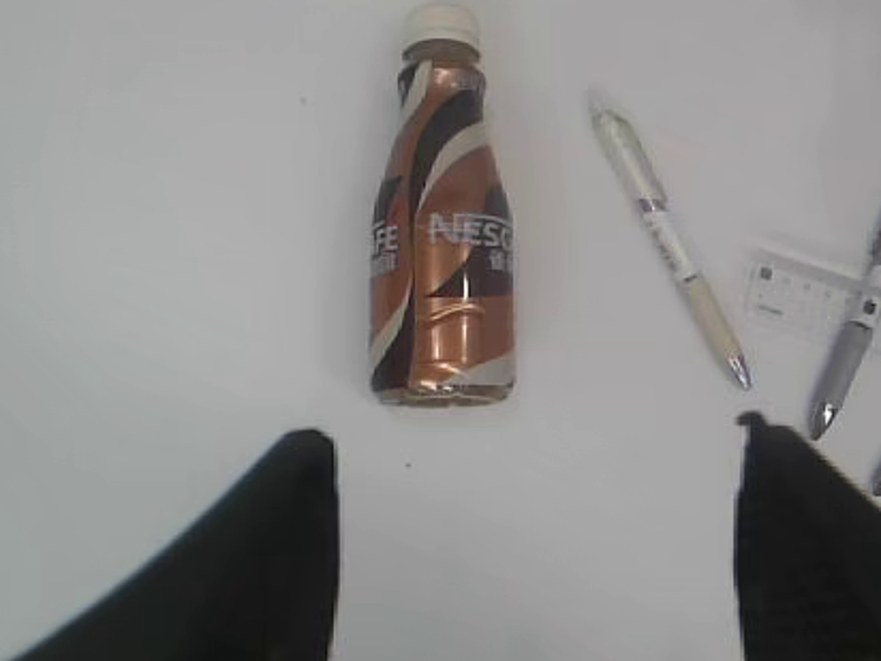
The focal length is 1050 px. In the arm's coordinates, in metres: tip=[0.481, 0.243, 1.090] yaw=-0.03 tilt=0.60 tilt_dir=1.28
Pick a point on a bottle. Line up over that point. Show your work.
Bottle: pixel (441, 347)
Spot straight below the gripper: (392, 462)
Gap right in the picture ≈ 0.014 m
Gap up in the picture ≈ 0.042 m
Picture right, in the arm's axes = (cos(yaw), sin(yaw)) = (cos(-0.03), sin(-0.03)) = (1.000, -0.030)
Picture up, in the arm's axes = (-sin(yaw), cos(yaw)) = (0.030, 1.000)
Move = gap right × picture right + gap up × picture up = 0.014 × (1.000, -0.030) + 0.042 × (0.030, 1.000) = (0.015, 0.042) m
New position = tip + move = (0.481, 0.243) + (0.015, 0.042) = (0.496, 0.285) m
Distance to move = √(0.015² + 0.042²) = 0.045 m
Already lined up (within 0.02 m)? 0.045 ≥ 0.02, so no
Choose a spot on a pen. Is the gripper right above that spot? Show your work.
Pen: pixel (616, 133)
Spot straight below the gripper: (392, 462)
Gap right in the picture ≈ 0.094 m
Gap up in the picture ≈ 0.144 m
Picture right, in the arm's axes = (cos(yaw), sin(yaw)) = (cos(-0.03), sin(-0.03)) = (1.000, -0.030)
Picture up, in the arm's axes = (-sin(yaw), cos(yaw)) = (0.030, 1.000)
Move = gap right × picture right + gap up × picture up = 0.094 × (1.000, -0.030) + 0.144 × (0.030, 1.000) = (0.098, 0.141) m
New position = tip + move = (0.481, 0.243) + (0.098, 0.141) = (0.579, 0.384) m
Distance to move = √(0.098² + 0.141²) = 0.172 m
Lined up (within 0.02 m)? 0.172 ≥ 0.02, so no
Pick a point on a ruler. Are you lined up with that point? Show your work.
Ruler: pixel (802, 298)
Spot straight below the gripper: (392, 462)
Gap right in the picture ≈ 0.180 m
Gap up in the picture ≈ 0.073 m
Picture right, in the arm's axes = (cos(yaw), sin(yaw)) = (cos(-0.03), sin(-0.03)) = (1.000, -0.030)
Picture up, in the arm's axes = (-sin(yaw), cos(yaw)) = (0.030, 1.000)
Move = gap right × picture right + gap up × picture up = 0.180 × (1.000, -0.030) + 0.073 × (0.030, 1.000) = (0.182, 0.068) m
New position = tip + move = (0.481, 0.243) + (0.182, 0.068) = (0.663, 0.311) m
Distance to move = √(0.182² + 0.068²) = 0.194 m
Lined up (within 0.02 m)? 0.194 ≥ 0.02, so no
